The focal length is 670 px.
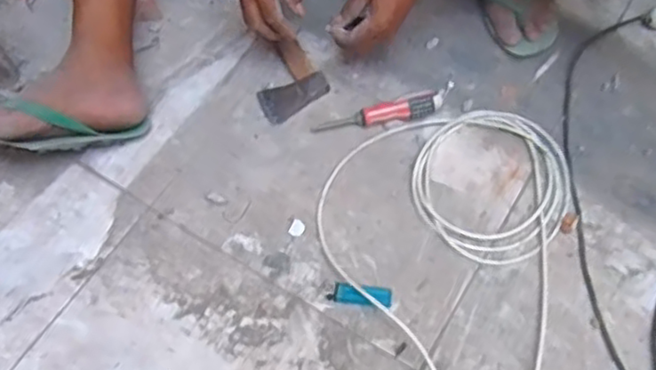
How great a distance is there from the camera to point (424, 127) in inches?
35.98

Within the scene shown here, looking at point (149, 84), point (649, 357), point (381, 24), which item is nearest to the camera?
point (649, 357)

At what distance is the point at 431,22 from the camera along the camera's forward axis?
39.06 inches

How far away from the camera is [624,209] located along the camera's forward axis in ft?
2.846

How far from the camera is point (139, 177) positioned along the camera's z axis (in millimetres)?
894

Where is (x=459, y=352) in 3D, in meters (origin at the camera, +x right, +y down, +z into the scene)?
(0.152, 0.194, 0.780)

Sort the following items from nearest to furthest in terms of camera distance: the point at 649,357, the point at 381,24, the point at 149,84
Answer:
1. the point at 649,357
2. the point at 381,24
3. the point at 149,84

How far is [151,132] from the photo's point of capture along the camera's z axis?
923 mm

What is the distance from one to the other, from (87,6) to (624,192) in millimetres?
734

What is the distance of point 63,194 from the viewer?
0.881m

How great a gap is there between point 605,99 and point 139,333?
2.272 ft

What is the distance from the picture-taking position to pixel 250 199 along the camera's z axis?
875 mm

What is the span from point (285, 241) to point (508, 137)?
335 mm

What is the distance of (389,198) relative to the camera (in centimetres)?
87.2

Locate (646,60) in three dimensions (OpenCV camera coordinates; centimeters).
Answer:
(45.8, -18.0, 97.0)

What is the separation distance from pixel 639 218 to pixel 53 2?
2.943 feet

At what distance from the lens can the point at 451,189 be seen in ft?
2.890

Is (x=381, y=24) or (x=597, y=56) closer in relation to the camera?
(x=381, y=24)

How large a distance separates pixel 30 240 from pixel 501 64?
683 mm

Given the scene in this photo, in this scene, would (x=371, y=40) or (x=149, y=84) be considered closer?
(x=371, y=40)

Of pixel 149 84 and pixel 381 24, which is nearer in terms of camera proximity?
pixel 381 24

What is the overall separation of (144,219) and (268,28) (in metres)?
0.294

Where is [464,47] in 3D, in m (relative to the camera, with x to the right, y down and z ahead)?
(0.199, -0.200, 0.983)
